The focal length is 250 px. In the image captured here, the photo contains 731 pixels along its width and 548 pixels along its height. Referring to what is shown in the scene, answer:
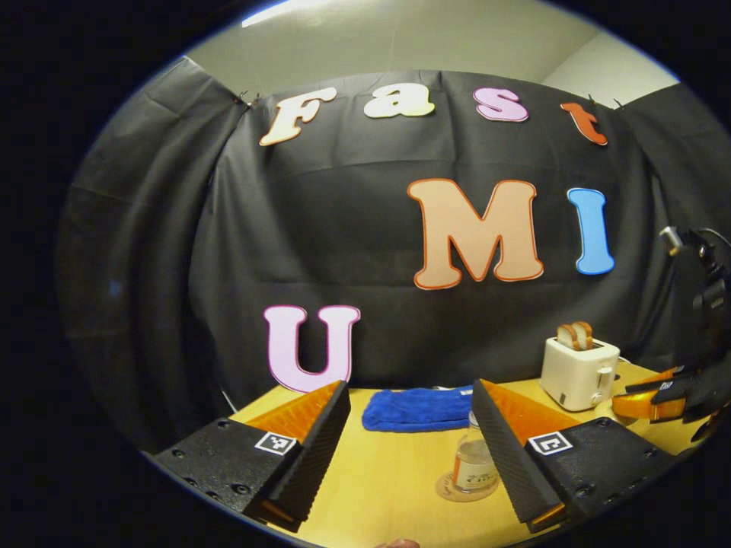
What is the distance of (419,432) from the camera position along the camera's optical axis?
1.186 feet

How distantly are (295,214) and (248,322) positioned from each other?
384mm

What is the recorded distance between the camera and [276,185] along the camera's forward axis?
2.313 feet

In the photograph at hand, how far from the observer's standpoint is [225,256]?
710 mm

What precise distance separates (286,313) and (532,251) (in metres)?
0.677

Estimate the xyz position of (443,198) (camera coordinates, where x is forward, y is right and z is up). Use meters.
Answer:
(0.547, 0.184, 0.213)

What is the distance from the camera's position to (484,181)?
55.6 cm

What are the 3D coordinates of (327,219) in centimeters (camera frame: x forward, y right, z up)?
(64.2, -10.6, 16.6)

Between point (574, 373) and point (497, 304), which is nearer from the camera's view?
point (574, 373)

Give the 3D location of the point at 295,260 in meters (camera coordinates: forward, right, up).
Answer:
(0.658, -0.197, 0.042)

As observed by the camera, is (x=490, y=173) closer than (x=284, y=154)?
Yes

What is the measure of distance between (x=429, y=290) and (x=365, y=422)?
36.4 cm

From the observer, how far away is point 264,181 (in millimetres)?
720

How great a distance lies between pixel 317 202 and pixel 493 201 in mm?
473

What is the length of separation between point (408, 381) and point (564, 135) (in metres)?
1.049

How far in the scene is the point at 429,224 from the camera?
55.3 cm

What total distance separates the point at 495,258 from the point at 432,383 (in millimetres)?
407

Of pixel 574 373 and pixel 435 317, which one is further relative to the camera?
pixel 435 317

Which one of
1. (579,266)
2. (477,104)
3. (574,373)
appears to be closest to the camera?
(574,373)

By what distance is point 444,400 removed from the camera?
0.447 m

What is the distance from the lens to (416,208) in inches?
22.78

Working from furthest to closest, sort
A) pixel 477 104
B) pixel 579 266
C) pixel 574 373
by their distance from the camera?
1. pixel 477 104
2. pixel 579 266
3. pixel 574 373

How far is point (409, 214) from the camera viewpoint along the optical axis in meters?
0.584
